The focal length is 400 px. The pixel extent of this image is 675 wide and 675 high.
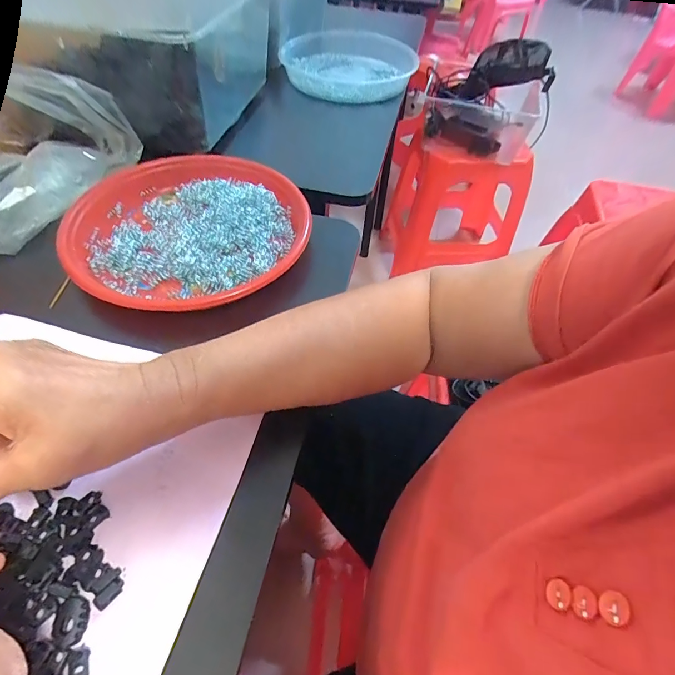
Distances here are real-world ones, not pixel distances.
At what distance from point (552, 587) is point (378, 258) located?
4.893 feet

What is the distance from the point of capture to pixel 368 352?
11.89 inches

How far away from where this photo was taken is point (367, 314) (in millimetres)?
303

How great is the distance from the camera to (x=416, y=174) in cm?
139.8

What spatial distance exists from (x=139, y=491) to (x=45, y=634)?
3.20 inches

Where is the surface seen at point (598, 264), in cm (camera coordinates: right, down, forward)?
(14.5, -4.0, 22.2)

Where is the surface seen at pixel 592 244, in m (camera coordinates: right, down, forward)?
(0.148, -0.054, 0.231)

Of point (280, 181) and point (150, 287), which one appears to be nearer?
point (150, 287)

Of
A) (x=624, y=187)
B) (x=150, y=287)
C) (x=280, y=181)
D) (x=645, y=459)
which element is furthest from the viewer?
(x=624, y=187)

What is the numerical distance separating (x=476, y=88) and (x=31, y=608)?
1377 mm

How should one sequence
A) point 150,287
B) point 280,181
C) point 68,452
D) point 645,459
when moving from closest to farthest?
1. point 645,459
2. point 68,452
3. point 150,287
4. point 280,181

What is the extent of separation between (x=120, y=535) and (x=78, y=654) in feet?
0.193

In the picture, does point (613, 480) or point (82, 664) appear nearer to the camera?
point (613, 480)

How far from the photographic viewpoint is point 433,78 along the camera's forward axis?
1.154 metres

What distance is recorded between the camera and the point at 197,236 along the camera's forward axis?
15.98 inches

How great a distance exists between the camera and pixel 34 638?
21.6 cm

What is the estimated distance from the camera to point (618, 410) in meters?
0.185

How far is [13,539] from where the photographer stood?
0.241m

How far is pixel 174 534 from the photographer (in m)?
0.258

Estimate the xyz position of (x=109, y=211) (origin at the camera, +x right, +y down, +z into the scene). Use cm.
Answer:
(-24.8, -13.7, 43.5)

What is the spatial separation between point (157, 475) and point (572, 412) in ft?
0.854

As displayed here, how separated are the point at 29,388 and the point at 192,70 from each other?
0.407 m

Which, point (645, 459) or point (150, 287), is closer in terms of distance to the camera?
point (645, 459)
